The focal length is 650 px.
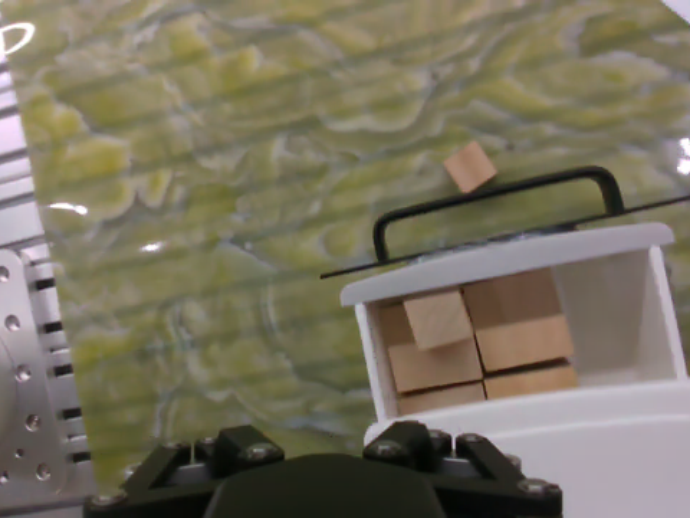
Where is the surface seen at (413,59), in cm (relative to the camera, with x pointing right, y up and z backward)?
(5.5, 15.9, -52.0)

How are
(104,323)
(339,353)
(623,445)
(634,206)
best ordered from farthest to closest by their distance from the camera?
(104,323) > (339,353) > (634,206) > (623,445)

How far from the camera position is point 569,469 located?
0.321 meters

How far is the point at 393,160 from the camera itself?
0.527 metres

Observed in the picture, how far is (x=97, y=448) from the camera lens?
587 mm

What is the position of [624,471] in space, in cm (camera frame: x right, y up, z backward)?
(13.4, -10.2, -31.6)

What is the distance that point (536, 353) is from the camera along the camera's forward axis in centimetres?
36.4

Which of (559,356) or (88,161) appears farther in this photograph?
(88,161)

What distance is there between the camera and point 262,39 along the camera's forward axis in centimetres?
54.1

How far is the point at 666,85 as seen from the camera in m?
0.487

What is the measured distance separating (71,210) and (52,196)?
0.87 inches

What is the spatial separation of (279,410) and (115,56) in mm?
338

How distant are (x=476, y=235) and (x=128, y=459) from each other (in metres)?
0.364

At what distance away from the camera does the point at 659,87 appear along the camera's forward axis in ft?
1.602

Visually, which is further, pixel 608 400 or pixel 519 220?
pixel 519 220

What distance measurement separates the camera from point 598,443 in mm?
317

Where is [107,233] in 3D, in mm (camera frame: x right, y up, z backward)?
(-211, 22, -575)

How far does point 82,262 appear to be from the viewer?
1.905 ft

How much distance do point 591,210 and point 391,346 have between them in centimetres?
22.3

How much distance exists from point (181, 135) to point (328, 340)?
216 millimetres

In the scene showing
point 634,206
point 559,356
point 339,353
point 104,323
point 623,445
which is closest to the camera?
point 623,445

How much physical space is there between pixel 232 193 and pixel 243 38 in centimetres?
13.0

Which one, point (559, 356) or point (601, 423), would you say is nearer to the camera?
point (601, 423)
